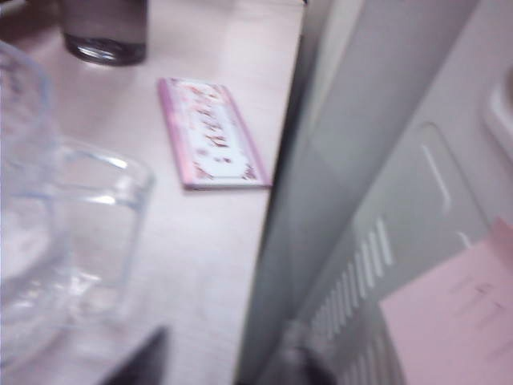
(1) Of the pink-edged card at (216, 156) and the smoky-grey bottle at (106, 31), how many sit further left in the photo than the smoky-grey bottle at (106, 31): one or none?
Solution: None.
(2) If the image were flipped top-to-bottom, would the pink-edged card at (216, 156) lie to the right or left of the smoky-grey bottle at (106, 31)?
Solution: Right.
